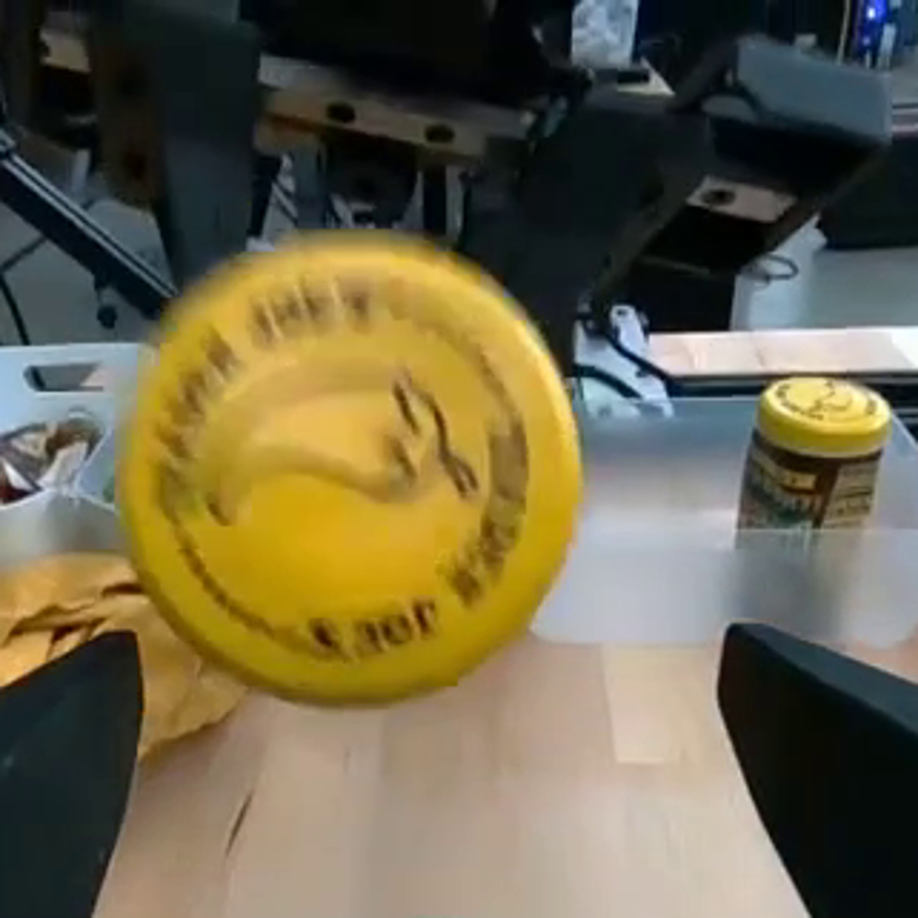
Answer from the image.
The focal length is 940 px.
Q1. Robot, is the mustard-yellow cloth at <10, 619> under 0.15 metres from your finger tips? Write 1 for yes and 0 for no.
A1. 0

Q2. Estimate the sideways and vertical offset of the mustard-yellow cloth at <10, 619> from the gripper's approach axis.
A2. left: 0.149 metres and down: 0.124 metres

